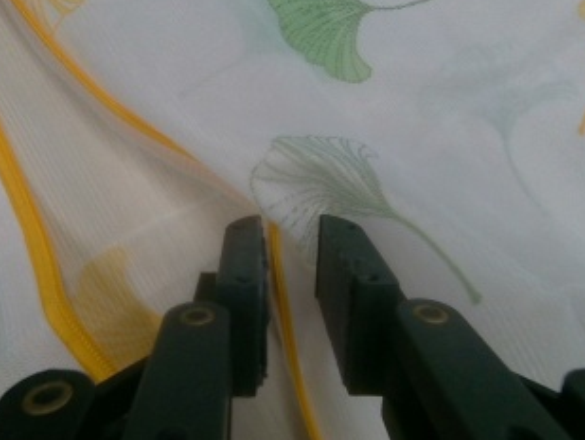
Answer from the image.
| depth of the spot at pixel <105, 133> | 12.2 centimeters |
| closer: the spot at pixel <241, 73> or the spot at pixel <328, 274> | the spot at pixel <328, 274> |
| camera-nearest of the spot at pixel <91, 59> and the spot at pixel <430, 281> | the spot at pixel <430, 281> |
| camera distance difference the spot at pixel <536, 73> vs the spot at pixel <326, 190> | 4.4 centimeters |
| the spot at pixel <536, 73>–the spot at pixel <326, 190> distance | 9.7 centimeters |
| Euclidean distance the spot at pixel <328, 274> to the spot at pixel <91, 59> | 10.2 centimeters |
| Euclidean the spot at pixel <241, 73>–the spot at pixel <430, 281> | 8.5 centimeters |
